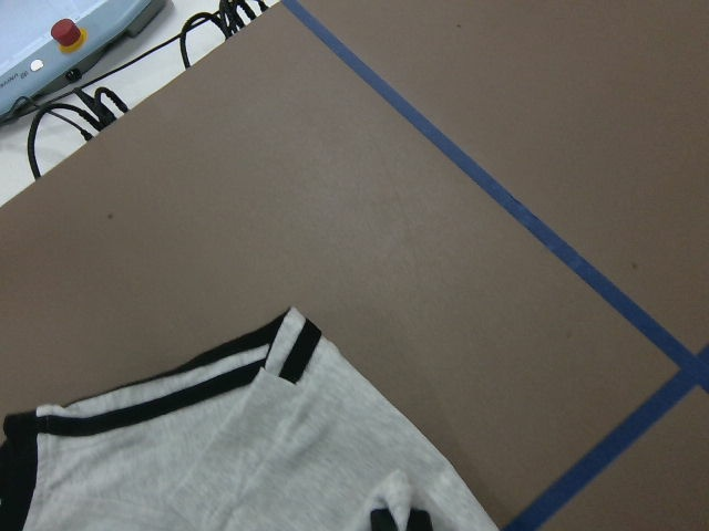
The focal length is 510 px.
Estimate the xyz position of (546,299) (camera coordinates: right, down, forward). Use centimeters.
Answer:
(10.8, 2.0, 29.1)

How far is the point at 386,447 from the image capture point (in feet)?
0.889

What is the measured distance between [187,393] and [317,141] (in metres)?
0.193

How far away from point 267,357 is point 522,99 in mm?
240

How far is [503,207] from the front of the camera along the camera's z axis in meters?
0.319

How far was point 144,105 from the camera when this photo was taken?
423 mm

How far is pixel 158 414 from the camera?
311mm

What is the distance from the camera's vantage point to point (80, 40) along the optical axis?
0.578 m

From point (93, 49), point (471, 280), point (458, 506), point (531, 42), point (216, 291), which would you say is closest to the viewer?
point (458, 506)

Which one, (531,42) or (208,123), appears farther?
(208,123)

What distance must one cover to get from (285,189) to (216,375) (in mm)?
134

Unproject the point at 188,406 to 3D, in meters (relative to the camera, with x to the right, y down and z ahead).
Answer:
(-0.101, 0.086, 0.309)

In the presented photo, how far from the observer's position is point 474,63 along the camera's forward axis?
0.368m

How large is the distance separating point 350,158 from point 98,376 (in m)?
0.222

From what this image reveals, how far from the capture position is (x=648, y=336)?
0.271 meters

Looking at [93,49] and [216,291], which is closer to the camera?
[216,291]

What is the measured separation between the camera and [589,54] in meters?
0.350

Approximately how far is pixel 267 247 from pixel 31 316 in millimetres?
179

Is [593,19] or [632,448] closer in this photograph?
[632,448]

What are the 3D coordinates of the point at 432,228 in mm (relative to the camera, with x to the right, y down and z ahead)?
(48, -22, 324)

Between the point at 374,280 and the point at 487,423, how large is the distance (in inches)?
4.15

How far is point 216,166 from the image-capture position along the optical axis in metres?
0.381

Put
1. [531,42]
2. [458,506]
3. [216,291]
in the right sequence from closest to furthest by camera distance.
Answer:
[458,506], [216,291], [531,42]
